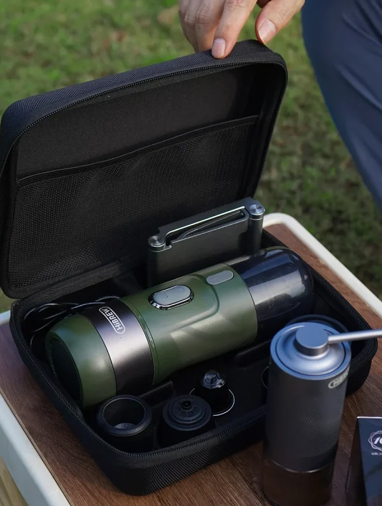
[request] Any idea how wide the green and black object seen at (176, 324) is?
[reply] 0.070m.
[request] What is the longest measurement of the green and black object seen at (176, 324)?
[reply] 0.224m.
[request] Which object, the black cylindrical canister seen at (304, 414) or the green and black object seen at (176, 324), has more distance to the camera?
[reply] The green and black object.
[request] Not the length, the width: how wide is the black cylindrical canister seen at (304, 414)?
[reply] 0.051m.
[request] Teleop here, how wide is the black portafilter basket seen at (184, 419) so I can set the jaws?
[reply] 0.048m.
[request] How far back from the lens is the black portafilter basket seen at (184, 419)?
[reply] 0.804m.
